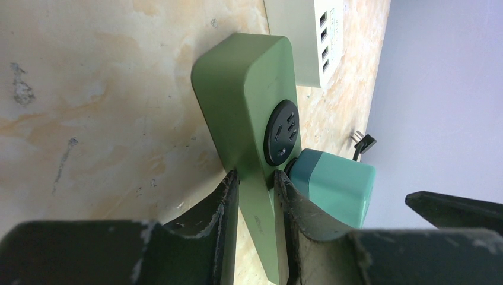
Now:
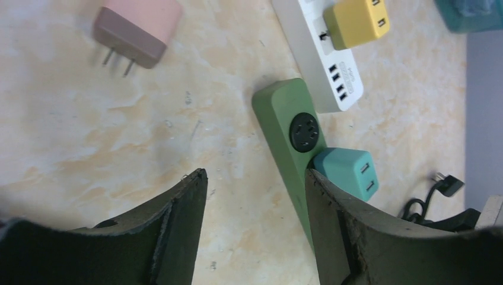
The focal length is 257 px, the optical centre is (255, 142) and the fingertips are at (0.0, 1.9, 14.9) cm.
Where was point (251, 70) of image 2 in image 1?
[191, 8]
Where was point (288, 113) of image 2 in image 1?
[266, 104]
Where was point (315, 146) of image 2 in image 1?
[291, 152]
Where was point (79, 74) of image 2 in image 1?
out of view
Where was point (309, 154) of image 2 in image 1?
[283, 165]
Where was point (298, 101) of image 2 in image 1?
[281, 81]
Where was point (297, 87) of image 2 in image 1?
[283, 56]
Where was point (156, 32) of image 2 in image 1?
out of view
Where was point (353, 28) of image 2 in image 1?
out of view
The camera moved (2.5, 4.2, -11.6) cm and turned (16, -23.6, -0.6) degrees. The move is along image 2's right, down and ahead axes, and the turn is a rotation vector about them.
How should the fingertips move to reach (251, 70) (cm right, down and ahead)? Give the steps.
In image 1: (191, 8)
Lens distortion: small
Corrected for the turn = (191, 8) rotated by (-16, 23.6, 0.6) degrees = (301, 91)
Parallax in x = 301 − 251 = 50 px
Pixels from centre = 301 − 255 = 46 px
Depth = (focal length × move right − pixels from centre × move ahead) / parallax = (257 × 2.5 − 46 × (-11.6)) / 50 = (642.5 − (-533.6)) / 50 = 1176.1 / 50 = 23.5 cm
Right of the camera = (x − centre x) × depth / focal length = (251 − 255) × 23.5 / 257 = -0.4 cm
Down from the camera = (y − centre y) × depth / focal length = (70 − 142) × 23.5 / 257 = -6.6 cm
From the fingertips = (right, down, depth) − fingertips = (-0.4, -6.6, 23.5) − (0.0, 1.9, 14.9) = (-0.4, -8.5, 8.6) cm
Would the fingertips close on that exact spot? no
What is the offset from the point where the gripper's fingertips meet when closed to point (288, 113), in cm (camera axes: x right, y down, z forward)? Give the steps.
In image 1: (266, 104)
Lens distortion: small
Corrected for the turn = (266, 104) rotated by (-16, 23.6, 0.6) degrees = (381, 178)
Parallax in x = 381 − 288 = 93 px
Pixels from centre = 381 − 255 = 126 px
Depth = (focal length × move right − pixels from centre × move ahead) / parallax = (257 × 2.5 − 126 × (-11.6)) / 93 = (642.5 − (-1461.6)) / 93 = 2104.1 / 93 = 22.6 cm
Right of the camera = (x − centre x) × depth / focal length = (288 − 255) × 22.6 / 257 = 2.9 cm
Down from the camera = (y − centre y) × depth / focal length = (113 − 142) × 22.6 / 257 = -2.6 cm
From the fingertips = (right, down, depth) − fingertips = (2.9, -2.6, 22.6) − (0.0, 1.9, 14.9) = (2.9, -4.5, 7.7) cm
Would the fingertips close on that exact spot? no
